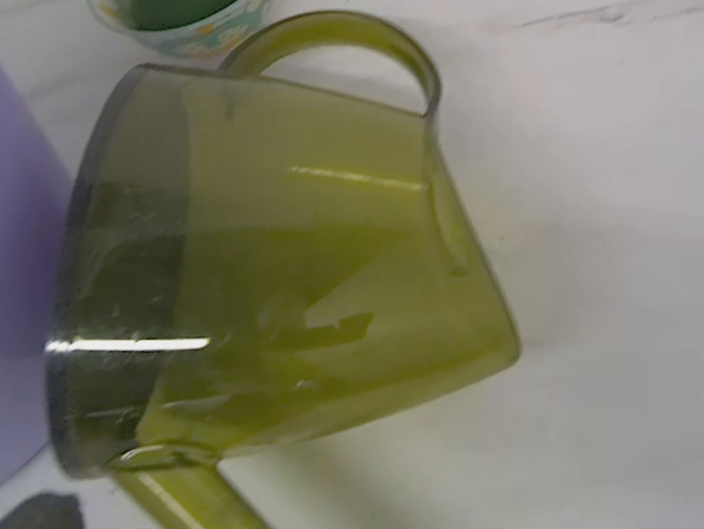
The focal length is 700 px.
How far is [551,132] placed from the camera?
0.370 m

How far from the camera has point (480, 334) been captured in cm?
26.5

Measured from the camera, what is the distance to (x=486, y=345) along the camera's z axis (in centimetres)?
26.6

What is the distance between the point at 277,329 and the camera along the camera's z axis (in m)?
0.260

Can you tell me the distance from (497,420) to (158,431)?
0.138 m

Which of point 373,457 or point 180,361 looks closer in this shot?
point 180,361

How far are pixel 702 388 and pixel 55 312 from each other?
25.4 cm

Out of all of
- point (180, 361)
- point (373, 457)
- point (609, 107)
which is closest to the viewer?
point (180, 361)

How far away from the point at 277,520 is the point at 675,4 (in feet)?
1.119

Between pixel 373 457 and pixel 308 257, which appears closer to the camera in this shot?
pixel 308 257

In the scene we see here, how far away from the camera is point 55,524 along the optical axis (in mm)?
99

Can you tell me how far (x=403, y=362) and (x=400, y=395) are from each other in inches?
0.49

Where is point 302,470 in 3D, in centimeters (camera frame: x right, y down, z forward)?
(-1.9, 7.8, 32.0)

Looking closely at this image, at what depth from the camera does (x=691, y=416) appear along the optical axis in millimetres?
294

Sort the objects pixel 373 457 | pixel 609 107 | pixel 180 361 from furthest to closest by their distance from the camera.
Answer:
pixel 609 107 → pixel 373 457 → pixel 180 361

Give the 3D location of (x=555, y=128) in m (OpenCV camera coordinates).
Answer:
(0.113, -0.070, 0.371)

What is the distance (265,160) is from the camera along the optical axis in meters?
0.289

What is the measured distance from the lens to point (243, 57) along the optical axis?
1.167 ft

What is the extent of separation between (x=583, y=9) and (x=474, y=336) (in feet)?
0.797

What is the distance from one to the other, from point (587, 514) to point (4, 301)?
0.236 metres

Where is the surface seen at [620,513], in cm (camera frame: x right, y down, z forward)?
(10.7, 8.9, 28.4)

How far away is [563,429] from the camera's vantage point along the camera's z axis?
0.302 m
